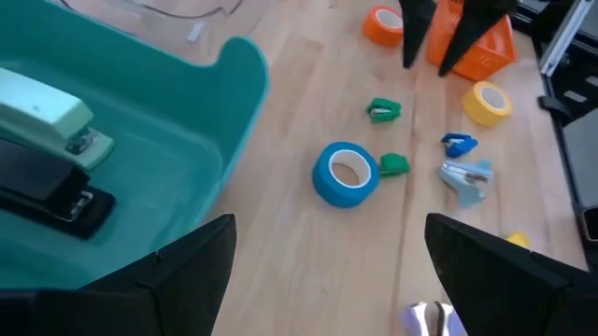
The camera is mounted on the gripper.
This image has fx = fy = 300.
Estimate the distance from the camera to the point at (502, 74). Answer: Approximately 49.2 centimetres.
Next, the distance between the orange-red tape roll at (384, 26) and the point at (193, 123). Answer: Approximately 30.7 centimetres.
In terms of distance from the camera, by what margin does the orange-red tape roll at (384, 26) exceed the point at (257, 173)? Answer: Approximately 13.8 centimetres.
